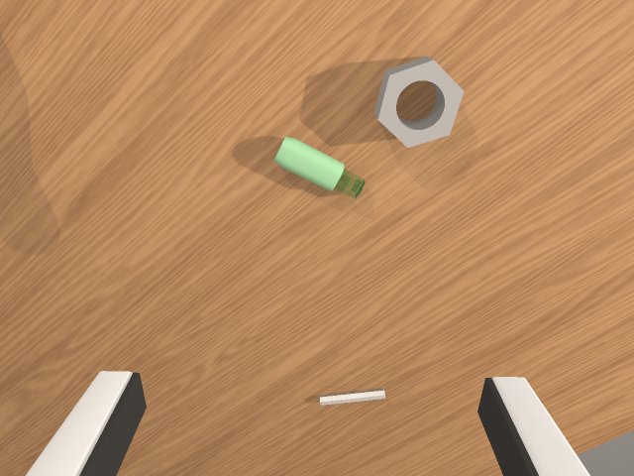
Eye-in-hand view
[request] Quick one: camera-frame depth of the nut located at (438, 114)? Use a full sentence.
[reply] The range from the camera to the nut located at (438, 114) is 235 millimeters.
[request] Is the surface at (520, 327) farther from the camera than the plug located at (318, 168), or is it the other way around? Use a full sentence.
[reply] Looking at the surface at (520, 327) and the plug located at (318, 168), the one further back is the surface at (520, 327).
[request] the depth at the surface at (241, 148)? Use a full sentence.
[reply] The surface at (241, 148) appears at a camera distance of 261 millimeters.
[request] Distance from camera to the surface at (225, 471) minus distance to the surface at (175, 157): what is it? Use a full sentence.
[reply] Compared with the surface at (175, 157), the surface at (225, 471) is farther from the lens by 126 millimeters.
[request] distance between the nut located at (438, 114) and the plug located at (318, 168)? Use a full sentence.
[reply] Going straight from the nut located at (438, 114) to the plug located at (318, 168) covers 69 millimeters.
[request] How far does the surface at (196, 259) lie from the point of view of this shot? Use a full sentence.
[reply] Along the camera's viewing axis, the surface at (196, 259) is 295 millimeters out.
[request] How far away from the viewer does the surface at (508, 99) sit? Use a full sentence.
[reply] The camera sees the surface at (508, 99) at a depth of 245 millimeters.
